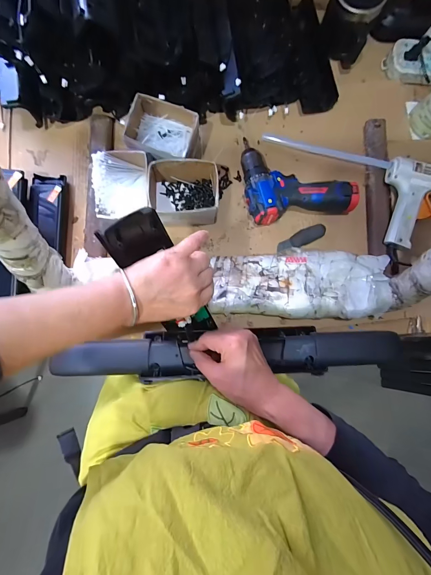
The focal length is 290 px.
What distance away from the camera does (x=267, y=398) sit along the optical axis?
31.7cm

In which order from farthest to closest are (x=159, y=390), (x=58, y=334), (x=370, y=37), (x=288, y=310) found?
(x=370, y=37), (x=288, y=310), (x=159, y=390), (x=58, y=334)

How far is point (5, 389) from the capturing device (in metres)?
1.294

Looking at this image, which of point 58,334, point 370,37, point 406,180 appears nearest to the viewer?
point 58,334

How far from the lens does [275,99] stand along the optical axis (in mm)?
578

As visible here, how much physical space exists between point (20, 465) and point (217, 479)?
160.8 cm

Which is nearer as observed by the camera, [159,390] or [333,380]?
[159,390]

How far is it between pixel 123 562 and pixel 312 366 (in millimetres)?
310

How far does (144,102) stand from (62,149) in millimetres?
194

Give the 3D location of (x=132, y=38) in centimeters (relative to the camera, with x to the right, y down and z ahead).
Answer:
(-12.7, -38.0, 44.5)

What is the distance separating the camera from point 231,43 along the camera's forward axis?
523mm

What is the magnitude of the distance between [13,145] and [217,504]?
69.8cm

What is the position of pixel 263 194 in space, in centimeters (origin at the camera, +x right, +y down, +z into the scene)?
(8.6, -16.9, 52.7)

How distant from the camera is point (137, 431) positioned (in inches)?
13.13

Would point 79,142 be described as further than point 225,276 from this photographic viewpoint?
Yes

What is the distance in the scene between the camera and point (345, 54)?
617 millimetres

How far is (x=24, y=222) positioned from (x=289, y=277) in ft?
1.328

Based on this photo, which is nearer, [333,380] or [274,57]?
[274,57]

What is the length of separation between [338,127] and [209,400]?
0.600 m

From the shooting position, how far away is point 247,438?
23.5 centimetres

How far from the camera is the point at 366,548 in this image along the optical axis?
0.175 metres

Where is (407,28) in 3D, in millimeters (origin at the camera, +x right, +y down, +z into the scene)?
(405, -546, 613)

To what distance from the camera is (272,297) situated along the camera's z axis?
0.508m
